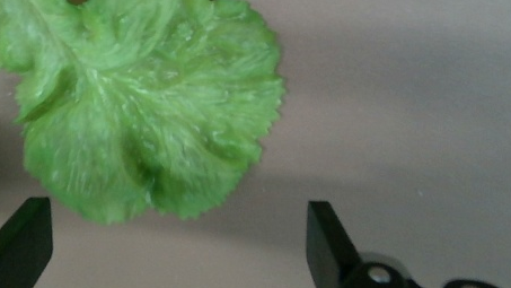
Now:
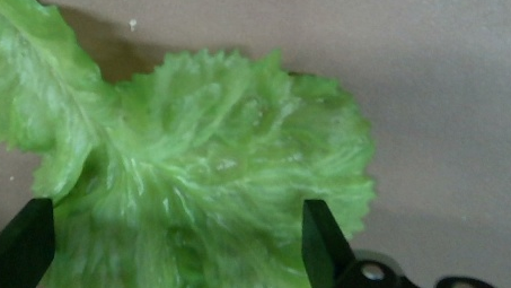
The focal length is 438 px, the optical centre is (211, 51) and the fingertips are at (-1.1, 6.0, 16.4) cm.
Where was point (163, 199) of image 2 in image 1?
[122, 104]
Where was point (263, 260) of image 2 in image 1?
[204, 146]
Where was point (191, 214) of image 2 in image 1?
[144, 113]
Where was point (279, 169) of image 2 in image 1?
[207, 71]
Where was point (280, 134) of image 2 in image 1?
[206, 45]
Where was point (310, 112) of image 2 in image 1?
[228, 26]
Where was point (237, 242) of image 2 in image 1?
[182, 133]
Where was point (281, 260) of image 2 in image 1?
[218, 145]
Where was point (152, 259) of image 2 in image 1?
[118, 151]
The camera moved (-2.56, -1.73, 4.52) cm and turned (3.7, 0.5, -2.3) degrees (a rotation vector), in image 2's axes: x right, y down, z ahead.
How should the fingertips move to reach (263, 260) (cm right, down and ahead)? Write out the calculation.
In image 1: (204, 146)
Lens distortion: small
Corrected for the turn = (204, 146) rotated by (-3.7, -0.5, 2.3) degrees = (196, 176)
Disparity in y = 176 - 260 = -84 px
Pixels from centre = 176 - 51 = 125 px
Depth = (focal length * move down - pixels from centre * move ahead) / disparity = (438 * (-1.73) - 125 * 4.52) / (-84) = (-757.74 - 565) / (-84) = -1322.74 / (-84) = 15.7 cm
Right of the camera = (x - centre x) * depth / focal length = (263 - 211) * 15.7 / 438 = 1.9 cm
Down from the camera = (y - centre y) * depth / focal length = (260 - 51) * 15.7 / 438 = 7.5 cm
Offset = (right, down, depth) - fingertips = (1.9, 7.5, 15.7) - (-1.1, 6.0, 16.4) = (3.0, 1.5, -0.7) cm
Between the fingers? maybe
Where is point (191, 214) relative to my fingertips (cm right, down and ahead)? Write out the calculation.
In image 1: (144, 113)
Lens distortion: small
Corrected for the turn = (144, 113) rotated by (-3.7, -0.5, 2.3) degrees = (136, 139)
Disparity in y = 139 - 214 = -75 px
Pixels from centre = 139 - 51 = 88 px
Depth = (focal length * move down - pixels from centre * move ahead) / disparity = (438 * (-1.73) - 88 * 4.52) / (-75) = (-757.74 - 397.76) / (-75) = -1155.5 / (-75) = 15.4 cm
Right of the camera = (x - centre x) * depth / focal length = (191 - 211) * 15.4 / 438 = -0.7 cm
Down from the camera = (y - centre y) * depth / focal length = (214 - 51) * 15.4 / 438 = 5.7 cm
Offset = (right, down, depth) - fingertips = (-0.7, 5.7, 15.4) - (-1.1, 6.0, 16.4) = (0.4, -0.3, -1.0) cm
Between the fingers? yes
